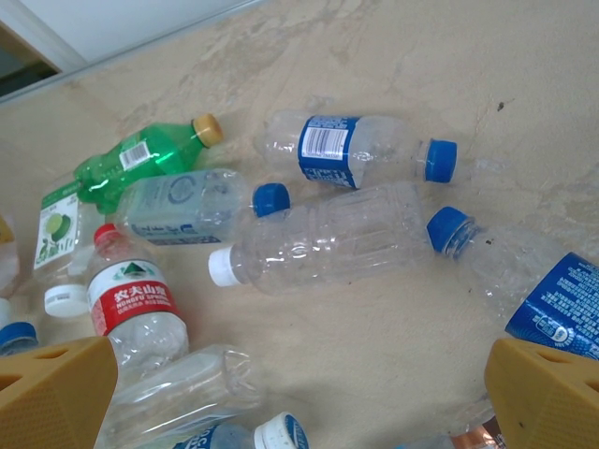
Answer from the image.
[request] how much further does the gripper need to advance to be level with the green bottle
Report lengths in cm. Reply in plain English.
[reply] The green bottle: 27.8 centimetres.
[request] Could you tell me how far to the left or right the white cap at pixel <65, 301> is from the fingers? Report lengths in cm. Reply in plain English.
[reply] 22.3 centimetres to the left or so.
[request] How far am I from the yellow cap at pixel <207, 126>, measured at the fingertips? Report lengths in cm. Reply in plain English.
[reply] About 30.6 centimetres from the yellow cap at pixel <207, 126>.
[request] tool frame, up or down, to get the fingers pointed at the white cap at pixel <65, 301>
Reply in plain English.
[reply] In gripper coordinates, the vertical direction toward the white cap at pixel <65, 301> is down.
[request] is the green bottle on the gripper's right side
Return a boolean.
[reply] false
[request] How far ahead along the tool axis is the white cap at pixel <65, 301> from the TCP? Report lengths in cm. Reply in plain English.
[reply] 20.5 centimetres in the pointing direction.
